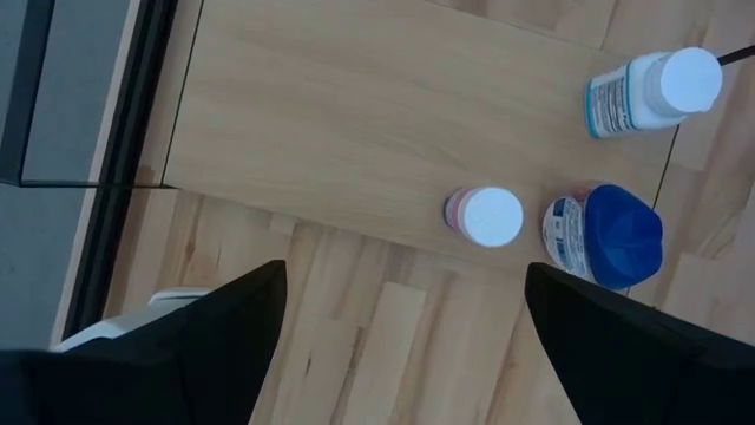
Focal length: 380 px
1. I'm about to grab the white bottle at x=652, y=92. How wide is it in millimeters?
50 mm
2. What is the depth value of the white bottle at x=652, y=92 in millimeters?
239 mm
